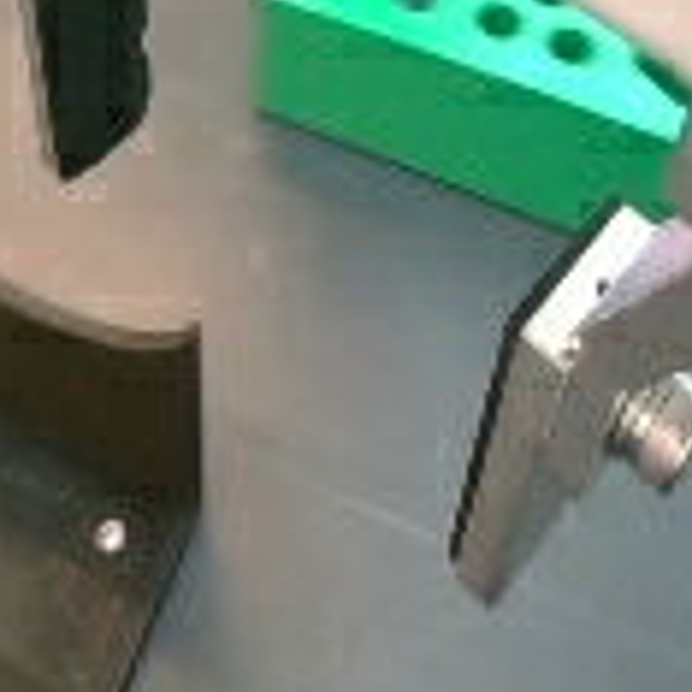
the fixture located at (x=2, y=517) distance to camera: 12.7 inches
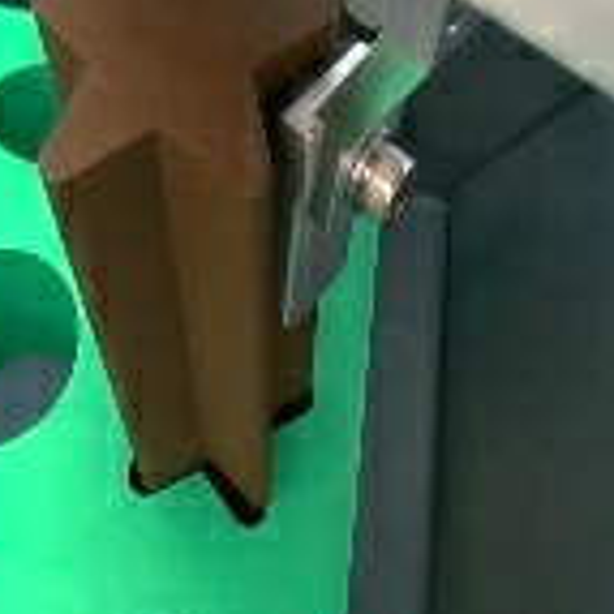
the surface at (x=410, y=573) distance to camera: 9.1 inches
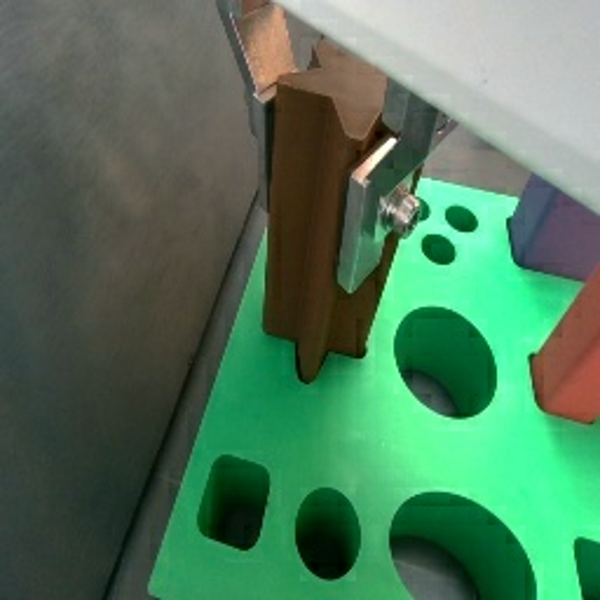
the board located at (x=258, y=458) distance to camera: 6.4 inches
